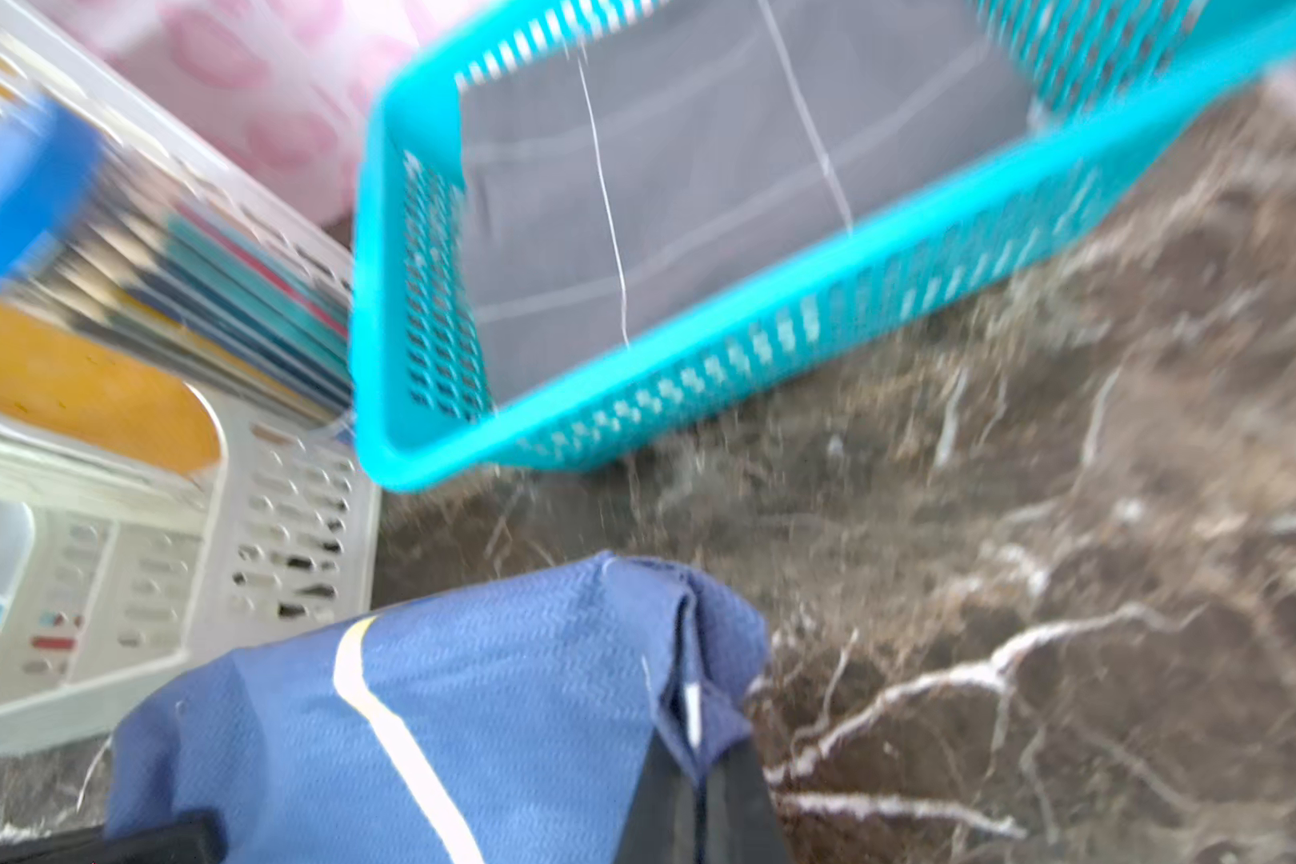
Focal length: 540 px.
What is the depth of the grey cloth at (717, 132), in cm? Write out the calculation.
True size ≈ 22.9 cm
Edge pixels: (460, 259), (970, 7)
Apparent size = √((970 − 460)² + (259 − 7)²) = 569 px
Distance = focal length × true size ÷ apparent size = 540 × 22.9 ÷ 569 = 21.7 cm
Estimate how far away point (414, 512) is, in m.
0.337
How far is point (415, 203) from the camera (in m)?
0.297
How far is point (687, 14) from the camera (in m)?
0.255
